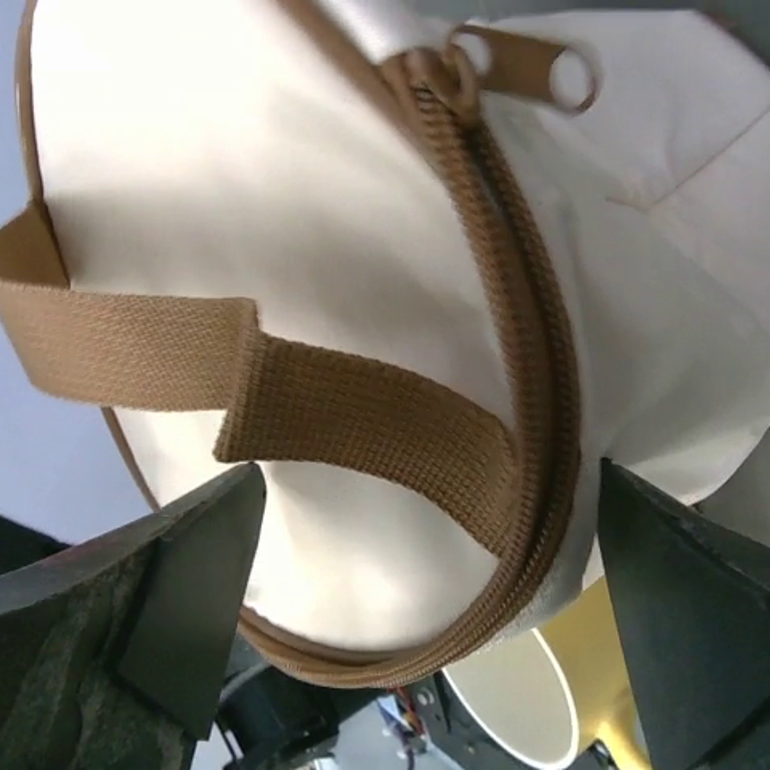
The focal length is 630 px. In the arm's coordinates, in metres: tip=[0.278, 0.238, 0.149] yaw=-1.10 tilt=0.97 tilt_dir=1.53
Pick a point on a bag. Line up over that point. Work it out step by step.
Bag: at (328, 247)
Spot straight below the gripper: (428, 475)
Gap right in the picture: about -0.005 m
Gap up in the picture: about 0.055 m
Picture right, in the arm's axes = (cos(yaw), sin(yaw)) = (cos(-1.10), sin(-1.10)) = (0.454, -0.891)
Picture up, in the arm's axes = (-sin(yaw), cos(yaw)) = (0.891, 0.454)
Move = gap right * picture right + gap up * picture up = -0.005 * (0.454, -0.891) + 0.055 * (0.891, 0.454) = (0.047, 0.029) m
New position = tip + move = (0.278, 0.238) + (0.047, 0.029) = (0.325, 0.267) m
Distance to move = sqrt(0.047^2 + 0.029^2) = 0.055 m
Lined up before the move (within 0.02 m)? 0.055 >= 0.02, so no
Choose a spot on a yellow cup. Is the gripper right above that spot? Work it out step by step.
Yellow cup: at (546, 690)
Spot straight below the gripper: (428, 475)
Gap right in the picture: about -0.006 m, after correcting for the viewing angle (in raw pixels, the point is right of the landing spot)
Gap up in the picture: about -0.128 m
Picture right, in the arm's axes = (cos(yaw), sin(yaw)) = (cos(-1.10), sin(-1.10)) = (0.454, -0.891)
Picture up, in the arm's axes = (-sin(yaw), cos(yaw)) = (0.891, 0.454)
Move = gap right * picture right + gap up * picture up = -0.006 * (0.454, -0.891) + (-0.128) * (0.891, 0.454) = (-0.117, -0.053) m
New position = tip + move = (0.278, 0.238) + (-0.117, -0.053) = (0.161, 0.185) m
Distance to move = sqrt((-0.117)^2 + (-0.053)^2) = 0.128 m
Lined up (within 0.02 m)? 0.128 >= 0.02, so no
